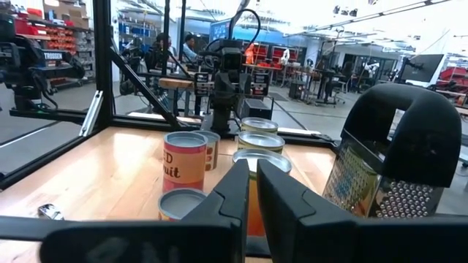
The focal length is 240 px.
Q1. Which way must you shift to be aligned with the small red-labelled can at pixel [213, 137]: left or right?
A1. Looks like left.

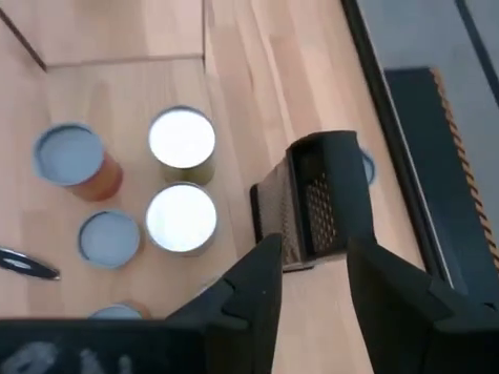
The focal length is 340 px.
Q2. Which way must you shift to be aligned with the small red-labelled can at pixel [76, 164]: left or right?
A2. Looks like left.

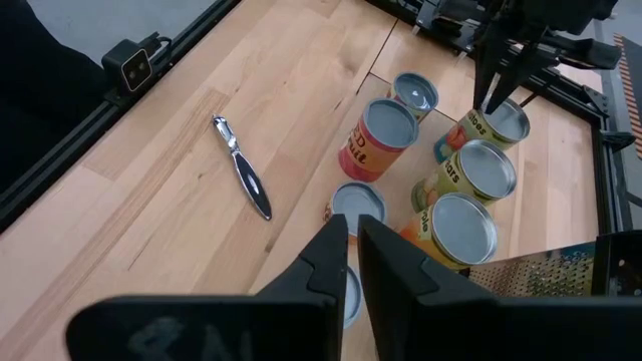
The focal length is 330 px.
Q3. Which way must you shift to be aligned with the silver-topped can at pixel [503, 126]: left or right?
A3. Looks like right.

